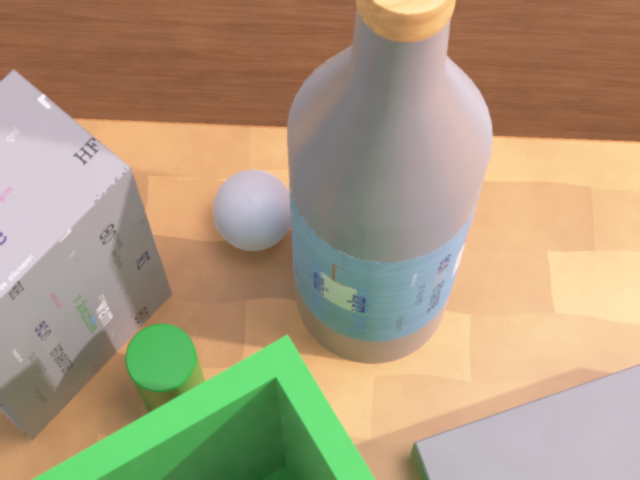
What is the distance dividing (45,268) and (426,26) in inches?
7.84

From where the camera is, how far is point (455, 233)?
529 mm

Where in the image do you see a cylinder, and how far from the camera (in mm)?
(162,364), 601 mm

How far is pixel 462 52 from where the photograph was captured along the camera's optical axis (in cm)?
105.3

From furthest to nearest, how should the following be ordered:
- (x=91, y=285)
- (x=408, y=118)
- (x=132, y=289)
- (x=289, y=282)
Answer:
(x=289, y=282), (x=132, y=289), (x=91, y=285), (x=408, y=118)

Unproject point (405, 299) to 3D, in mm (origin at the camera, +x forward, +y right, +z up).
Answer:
(576, 36, -25)

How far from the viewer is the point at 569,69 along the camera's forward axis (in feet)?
3.515

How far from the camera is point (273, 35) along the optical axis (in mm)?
1041

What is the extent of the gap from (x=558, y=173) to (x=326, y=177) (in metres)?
0.247

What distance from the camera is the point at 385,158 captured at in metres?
0.469

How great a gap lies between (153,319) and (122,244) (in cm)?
10.5

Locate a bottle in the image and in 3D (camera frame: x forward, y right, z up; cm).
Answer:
(384, 182), at (47.8, 2.2, 2.0)

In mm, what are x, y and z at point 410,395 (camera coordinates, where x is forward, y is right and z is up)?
(664, 44, -75)

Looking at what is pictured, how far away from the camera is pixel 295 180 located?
1.675 ft

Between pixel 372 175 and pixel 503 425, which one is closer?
pixel 372 175

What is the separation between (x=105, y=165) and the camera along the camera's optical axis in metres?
0.530

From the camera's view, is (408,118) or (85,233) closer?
(408,118)

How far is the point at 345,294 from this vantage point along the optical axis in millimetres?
575

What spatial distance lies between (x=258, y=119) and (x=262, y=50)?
12.6cm
